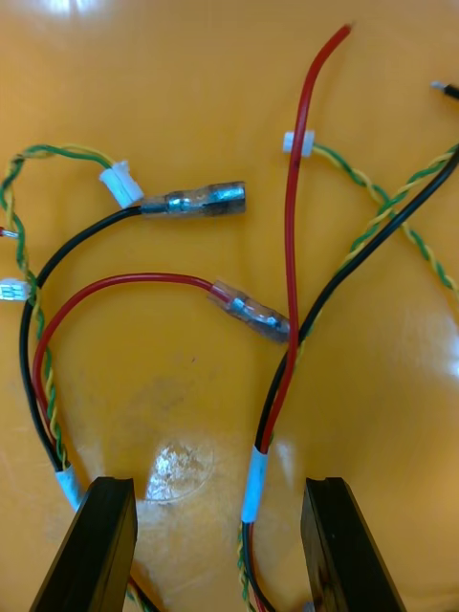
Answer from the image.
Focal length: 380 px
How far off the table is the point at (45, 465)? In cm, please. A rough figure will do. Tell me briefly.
Its height is 0 cm.
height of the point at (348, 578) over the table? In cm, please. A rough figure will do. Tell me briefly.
Its height is 3 cm.
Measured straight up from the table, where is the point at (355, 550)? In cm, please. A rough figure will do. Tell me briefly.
Its height is 3 cm.
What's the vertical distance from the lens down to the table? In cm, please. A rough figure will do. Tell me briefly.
The camera is at 9 cm.
